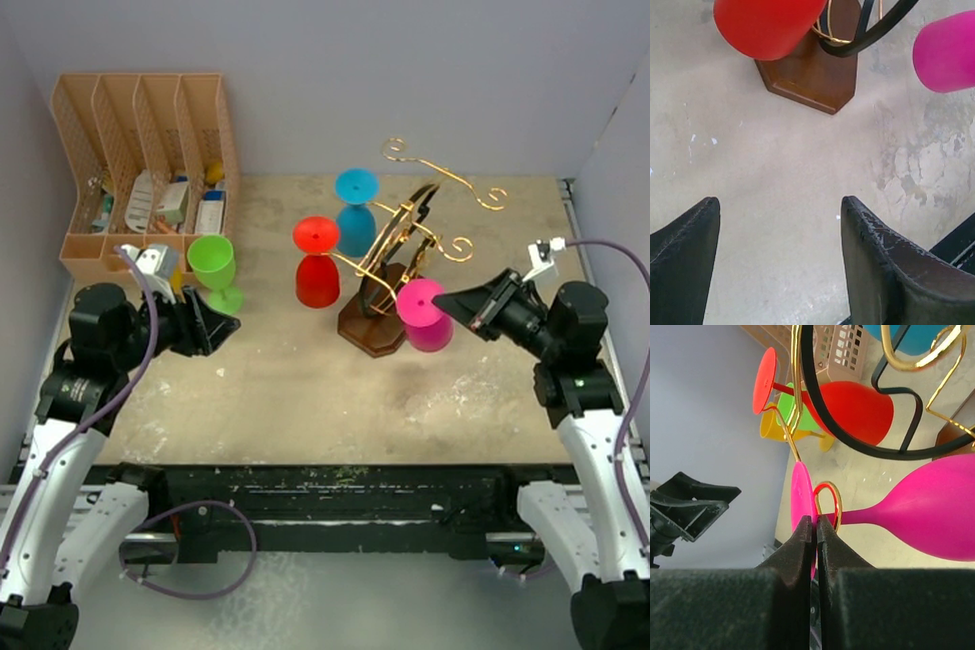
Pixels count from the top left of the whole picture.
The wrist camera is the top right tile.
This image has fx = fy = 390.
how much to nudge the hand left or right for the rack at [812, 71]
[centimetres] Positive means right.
2.4
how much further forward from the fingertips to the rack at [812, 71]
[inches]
11.8
